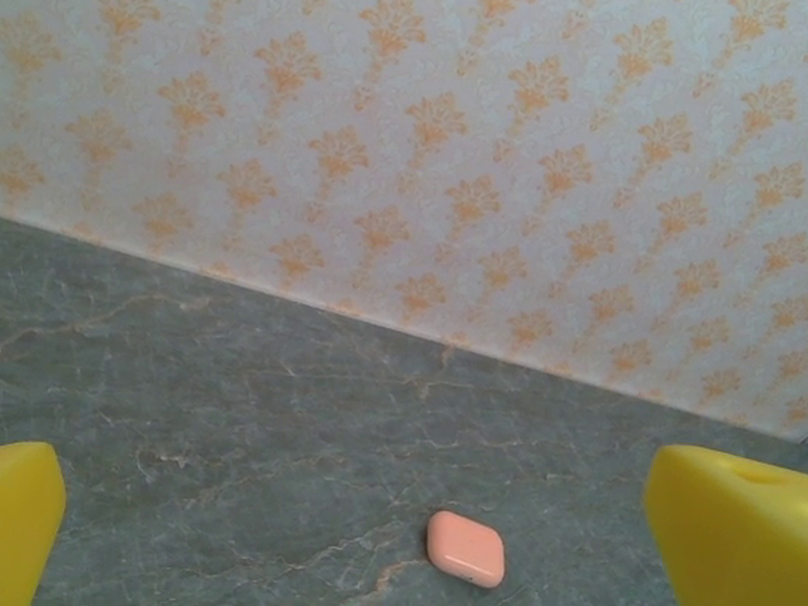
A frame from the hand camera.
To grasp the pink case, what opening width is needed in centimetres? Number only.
4.1
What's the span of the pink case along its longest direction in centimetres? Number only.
6.0
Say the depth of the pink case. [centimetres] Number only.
42.4
